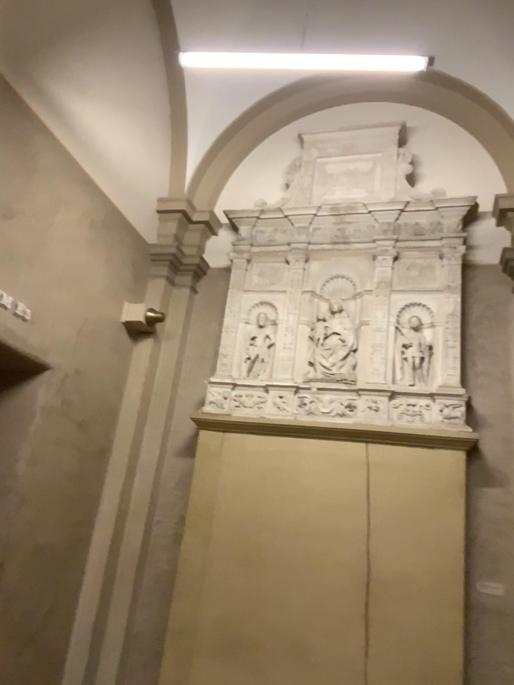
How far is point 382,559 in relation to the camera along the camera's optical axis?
411cm

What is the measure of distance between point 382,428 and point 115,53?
380 centimetres

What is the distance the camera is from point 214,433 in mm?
4793

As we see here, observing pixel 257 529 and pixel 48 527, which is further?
pixel 257 529

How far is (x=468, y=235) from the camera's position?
15.7ft

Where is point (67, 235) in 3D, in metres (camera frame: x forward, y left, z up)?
(4.20, 1.42, 0.78)

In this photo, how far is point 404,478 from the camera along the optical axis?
14.0 feet

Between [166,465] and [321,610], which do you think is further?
[166,465]

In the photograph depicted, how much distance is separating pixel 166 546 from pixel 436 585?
2164 millimetres

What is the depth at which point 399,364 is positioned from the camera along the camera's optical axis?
15.3 feet

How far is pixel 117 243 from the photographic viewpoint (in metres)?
4.88

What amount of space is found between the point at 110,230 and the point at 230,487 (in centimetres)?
236

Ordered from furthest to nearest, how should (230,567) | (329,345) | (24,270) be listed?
(329,345) > (230,567) > (24,270)

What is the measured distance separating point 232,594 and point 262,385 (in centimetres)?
167

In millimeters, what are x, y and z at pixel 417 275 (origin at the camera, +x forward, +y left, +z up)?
(4941, -1392, 568)

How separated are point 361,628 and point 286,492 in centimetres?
109

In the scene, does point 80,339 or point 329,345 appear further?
point 329,345

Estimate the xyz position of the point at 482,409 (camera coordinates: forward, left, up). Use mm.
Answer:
(4348, -1719, -529)

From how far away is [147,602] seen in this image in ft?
14.9

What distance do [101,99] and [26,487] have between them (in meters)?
3.07

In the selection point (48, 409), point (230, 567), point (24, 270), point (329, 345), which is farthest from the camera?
point (329, 345)

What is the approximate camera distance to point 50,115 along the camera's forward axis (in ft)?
13.1

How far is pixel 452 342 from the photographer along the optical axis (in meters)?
4.67
